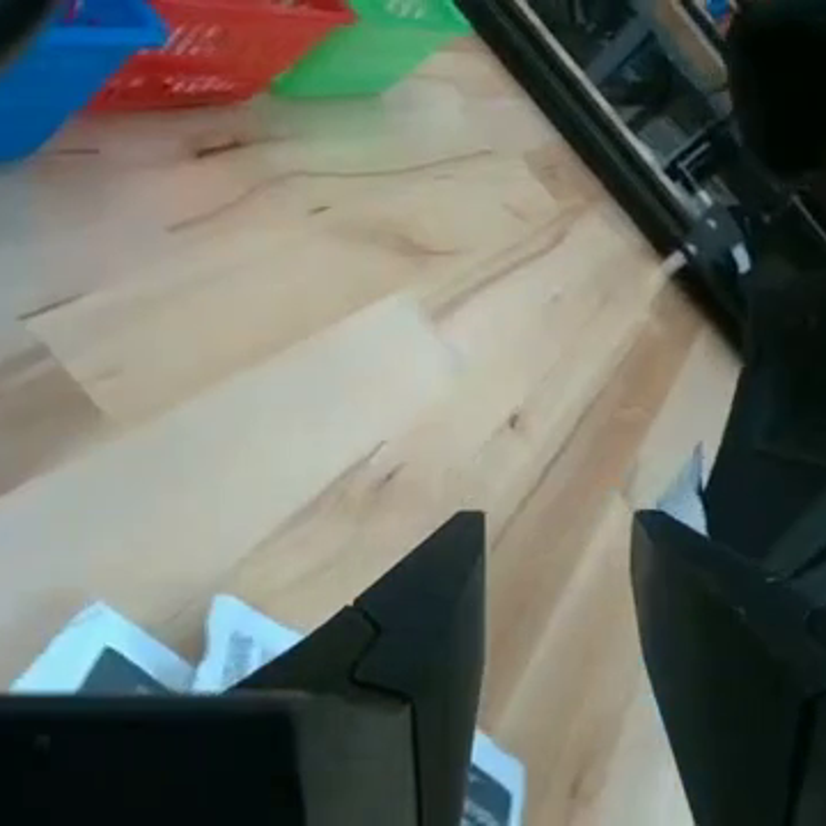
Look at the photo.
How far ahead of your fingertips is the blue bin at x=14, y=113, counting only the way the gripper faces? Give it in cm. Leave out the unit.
10.4
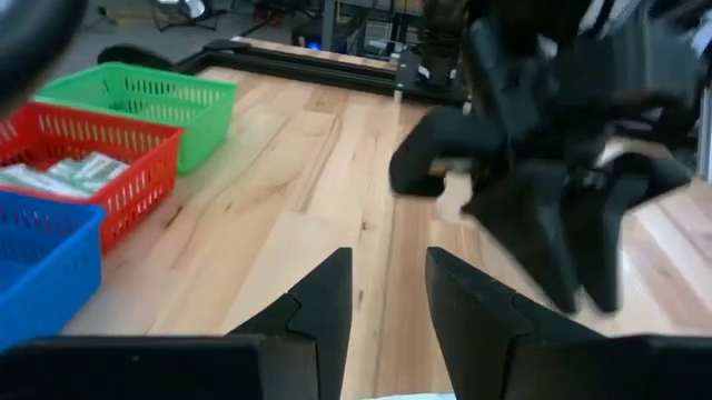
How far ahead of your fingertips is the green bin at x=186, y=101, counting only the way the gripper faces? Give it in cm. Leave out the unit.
31.5
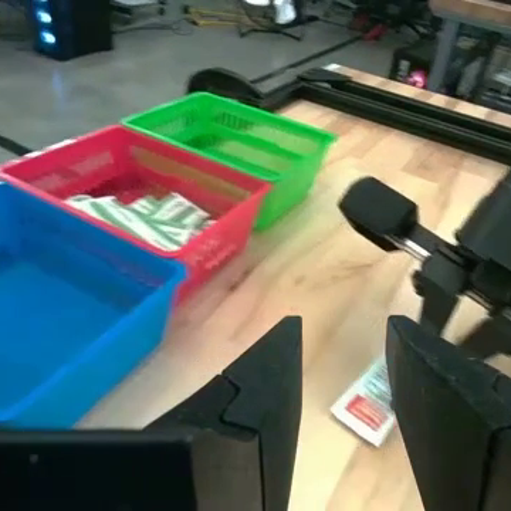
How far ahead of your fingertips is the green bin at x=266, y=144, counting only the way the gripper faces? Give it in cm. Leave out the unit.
36.1
